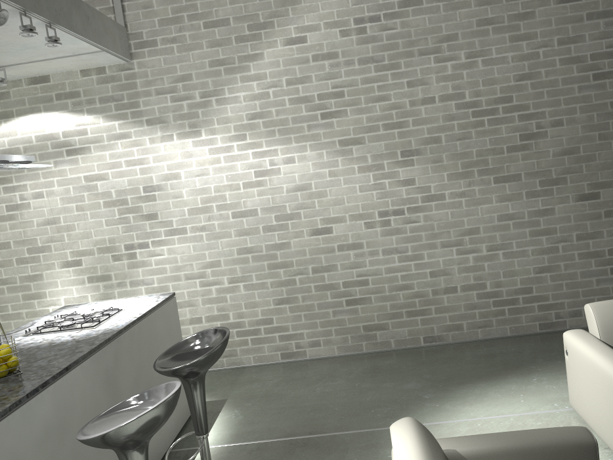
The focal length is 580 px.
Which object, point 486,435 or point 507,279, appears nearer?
point 486,435

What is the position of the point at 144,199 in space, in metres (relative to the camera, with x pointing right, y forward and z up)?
(-1.53, 5.53, 0.29)

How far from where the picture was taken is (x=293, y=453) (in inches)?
146

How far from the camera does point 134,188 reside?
18.1ft

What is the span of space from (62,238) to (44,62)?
1632 millimetres

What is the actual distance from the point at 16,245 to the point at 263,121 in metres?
2.68

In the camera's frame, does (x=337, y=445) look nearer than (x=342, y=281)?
Yes

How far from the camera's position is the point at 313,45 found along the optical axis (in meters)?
5.26

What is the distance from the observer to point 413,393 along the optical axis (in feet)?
14.4

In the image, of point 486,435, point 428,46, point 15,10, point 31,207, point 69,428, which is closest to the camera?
point 486,435

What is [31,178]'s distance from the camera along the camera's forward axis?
18.4 ft

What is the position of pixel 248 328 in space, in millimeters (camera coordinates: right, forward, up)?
(-554, 5578, -941)

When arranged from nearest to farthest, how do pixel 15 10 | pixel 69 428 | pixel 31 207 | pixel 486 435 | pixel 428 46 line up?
1. pixel 486 435
2. pixel 69 428
3. pixel 15 10
4. pixel 428 46
5. pixel 31 207

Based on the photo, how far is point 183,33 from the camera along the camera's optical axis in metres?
5.34

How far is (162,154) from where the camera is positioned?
215 inches

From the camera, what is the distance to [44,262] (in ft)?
18.6

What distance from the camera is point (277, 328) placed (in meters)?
5.56

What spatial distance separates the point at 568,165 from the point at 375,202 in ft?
5.76

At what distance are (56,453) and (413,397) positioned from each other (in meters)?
2.55

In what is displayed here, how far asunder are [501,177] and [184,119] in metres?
2.95

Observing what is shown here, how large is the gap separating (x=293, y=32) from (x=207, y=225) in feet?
6.36

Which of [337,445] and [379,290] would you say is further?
[379,290]

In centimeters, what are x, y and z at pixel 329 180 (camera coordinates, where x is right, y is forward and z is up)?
(21, 537, 45)
